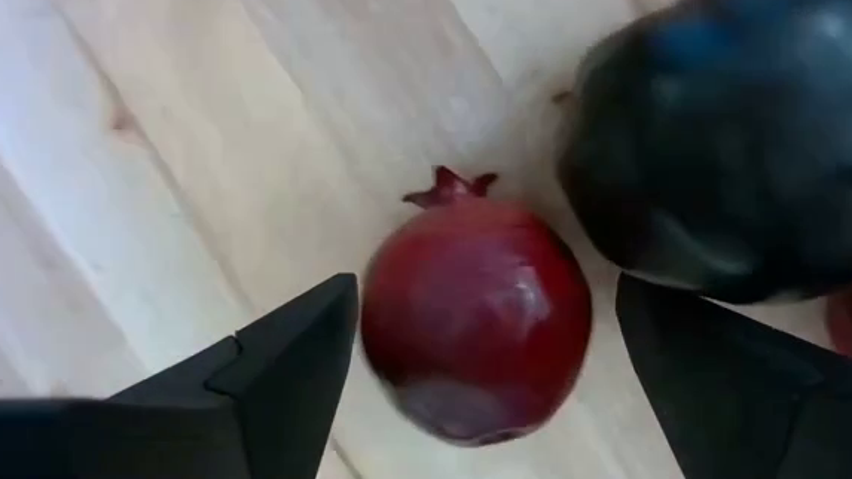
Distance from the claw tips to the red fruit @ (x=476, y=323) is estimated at 2.3 cm.
